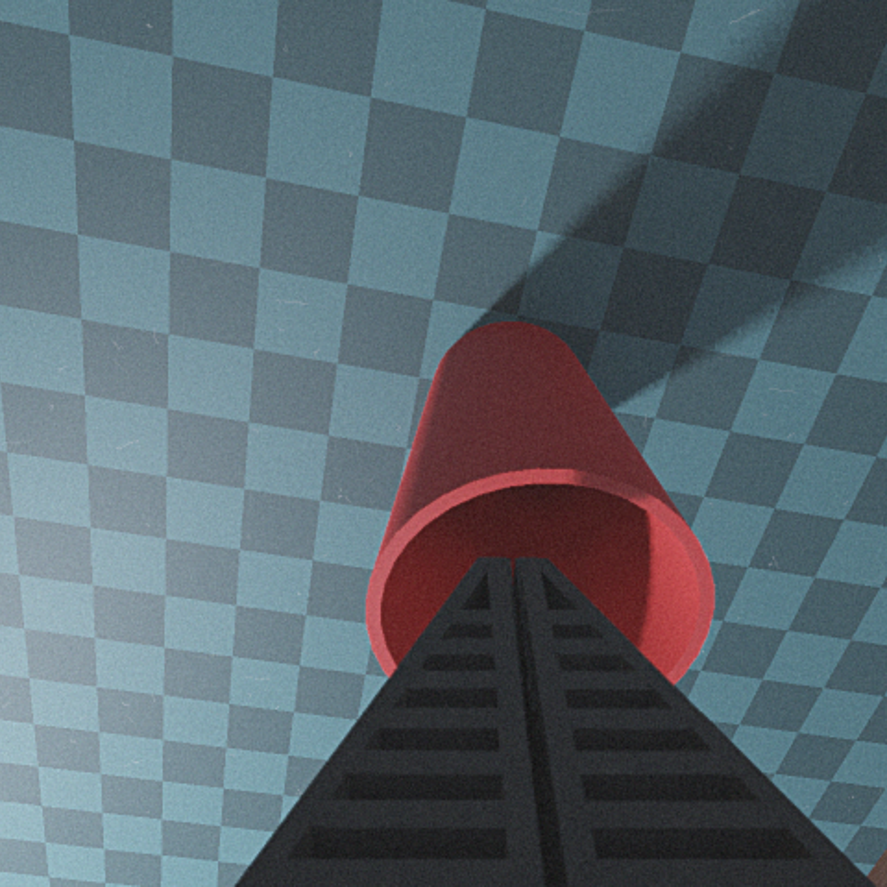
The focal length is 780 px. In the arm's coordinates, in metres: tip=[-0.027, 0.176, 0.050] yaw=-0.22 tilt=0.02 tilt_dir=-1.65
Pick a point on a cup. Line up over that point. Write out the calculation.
Cup: at (531, 435)
Where the gripper would land: (487, 345)
Error right in the image ≈ 0.006 m
Error up in the image ≈ 0.016 m (measured parallel to the ground, though from here the point appears below the landing spot)
Image right, in the arm's axes = (cos(yaw), sin(yaw)) = (cos(-0.22), sin(-0.22)) = (0.976, -0.218)
Image up, in the arm's axes = (-sin(yaw), cos(yaw)) = (0.218, 0.976)
Move = error right * image right + error up * image up = 0.006 * (0.976, -0.218) + 0.016 * (0.218, 0.976) = (0.009, 0.014) m
Target = tip + move = (-0.027, 0.176) + (0.009, 0.014) = (-0.018, 0.190) m
Distance to move = sqrt(0.009^2 + 0.014^2) = 0.017 m
Already lined up (within 0.02 m)? 0.017 < 0.02, so yes
